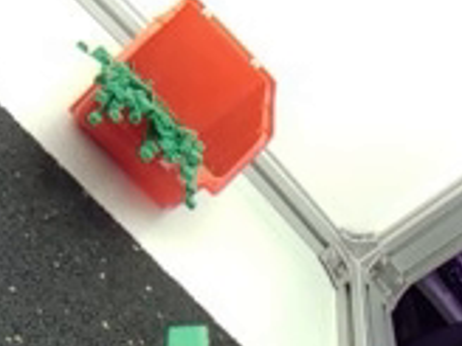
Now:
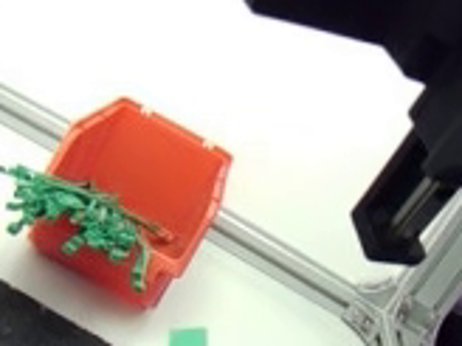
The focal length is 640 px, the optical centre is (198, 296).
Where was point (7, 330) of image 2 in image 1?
[54, 212]
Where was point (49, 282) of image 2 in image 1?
[87, 164]
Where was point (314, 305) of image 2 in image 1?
[298, 237]
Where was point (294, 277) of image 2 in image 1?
[287, 205]
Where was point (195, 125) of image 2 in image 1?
[247, 39]
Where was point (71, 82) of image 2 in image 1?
out of view
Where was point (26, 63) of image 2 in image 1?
out of view
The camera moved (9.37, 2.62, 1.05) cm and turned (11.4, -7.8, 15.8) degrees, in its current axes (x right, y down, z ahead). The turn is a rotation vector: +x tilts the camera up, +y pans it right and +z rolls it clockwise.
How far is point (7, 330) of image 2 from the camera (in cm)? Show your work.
In image 1: (54, 212)
Lens distortion: too large to triangulate
Estimated depth ≈ 43.5 cm
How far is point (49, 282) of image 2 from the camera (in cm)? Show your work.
In image 1: (87, 164)
Lens distortion: small
With the camera's turn undone = (87, 164) rotated by (-11.4, 7.8, -15.8) degrees = (162, 315)
Shift in x = 162 - 49 = 113 px
Pixels from centre = 162 - 198 = -36 px
Depth = (focal length · move right - pixels from centre · move ahead) / shift = (640 · 9.37 - (-36) · 1.05) / 113 = (5996.8 - (-37.8)) / 113 = 6034.6 / 113 = 53.4 cm
